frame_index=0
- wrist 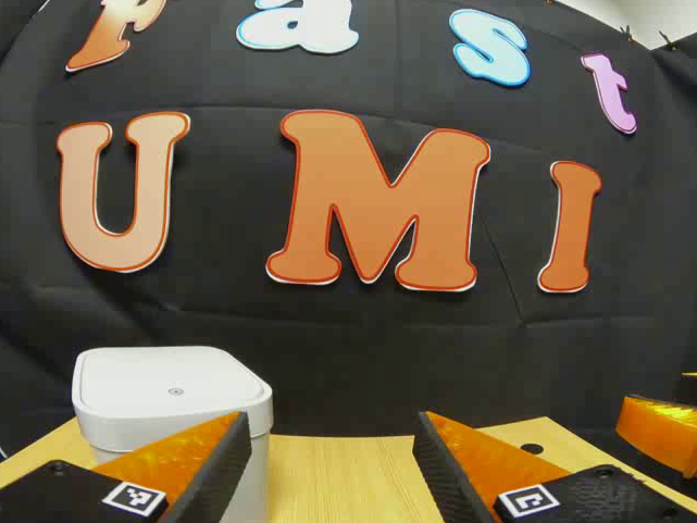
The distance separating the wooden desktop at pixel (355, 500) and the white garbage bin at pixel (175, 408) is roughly 40.0 cm.
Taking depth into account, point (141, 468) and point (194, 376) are 30.4 cm apart.
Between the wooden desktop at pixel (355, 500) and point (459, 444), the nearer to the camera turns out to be point (459, 444).
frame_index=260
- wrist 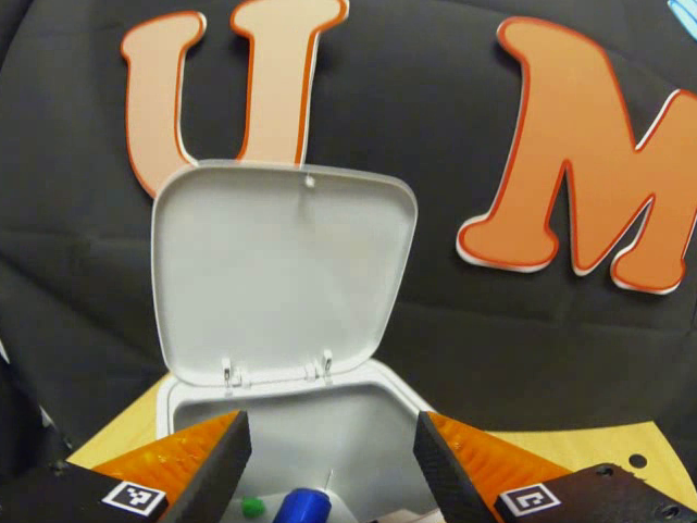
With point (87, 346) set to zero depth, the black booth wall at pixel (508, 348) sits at -8.5 cm.
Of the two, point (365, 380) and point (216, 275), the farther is point (365, 380).
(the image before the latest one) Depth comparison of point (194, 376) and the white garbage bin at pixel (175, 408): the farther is point (194, 376).
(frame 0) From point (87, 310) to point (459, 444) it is 70.0 cm.
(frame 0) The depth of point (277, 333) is 57.6 cm.
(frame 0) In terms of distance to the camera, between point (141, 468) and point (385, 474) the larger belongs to point (385, 474).
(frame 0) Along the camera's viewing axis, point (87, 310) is 53.3 cm out.
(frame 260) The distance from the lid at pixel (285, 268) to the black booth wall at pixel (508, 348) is 33.0 cm.
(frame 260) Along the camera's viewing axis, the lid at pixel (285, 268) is 26.2 cm out.
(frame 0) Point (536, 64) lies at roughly 55.2 cm from the camera.
